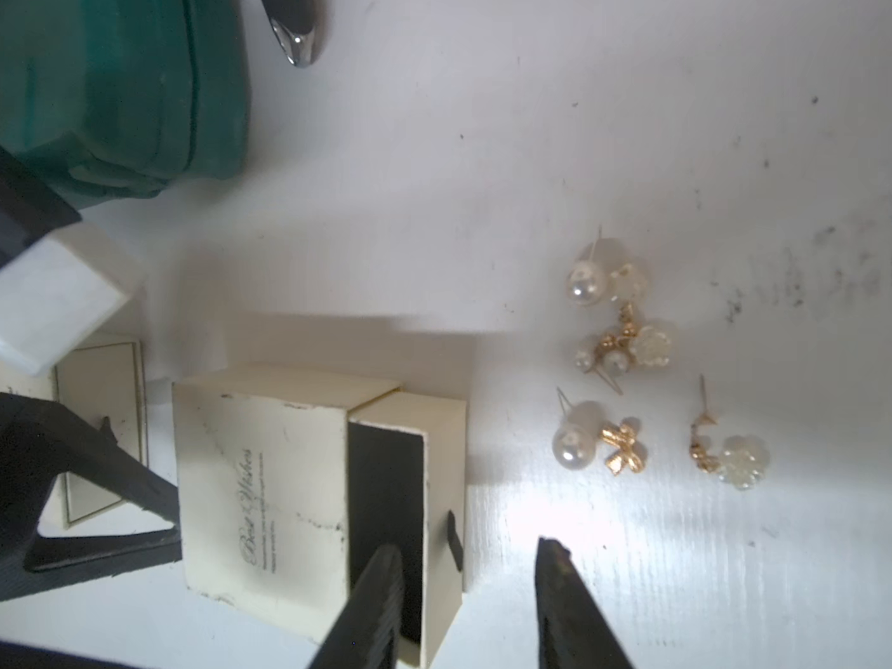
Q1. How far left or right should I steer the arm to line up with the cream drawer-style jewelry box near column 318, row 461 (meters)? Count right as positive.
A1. -0.040

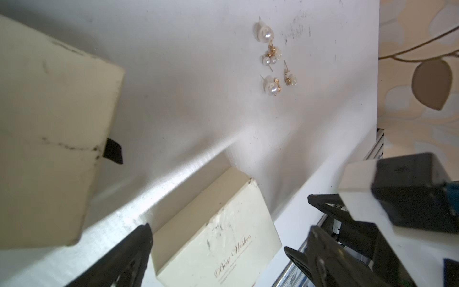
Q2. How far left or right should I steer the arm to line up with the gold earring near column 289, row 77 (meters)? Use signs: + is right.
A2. +0.070

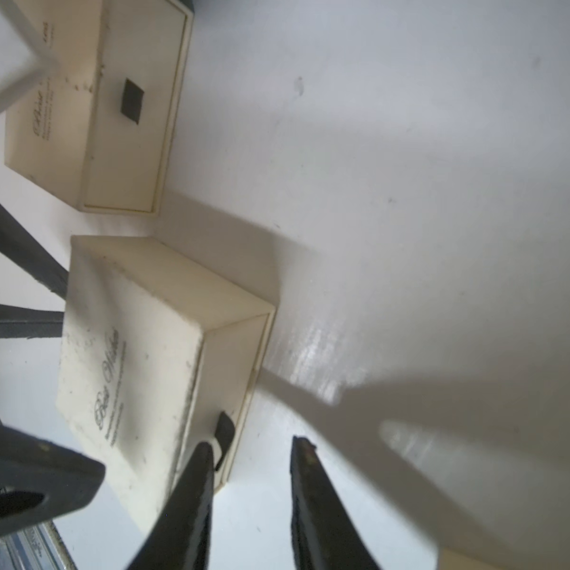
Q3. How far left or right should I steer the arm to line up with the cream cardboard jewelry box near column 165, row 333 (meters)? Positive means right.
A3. -0.024

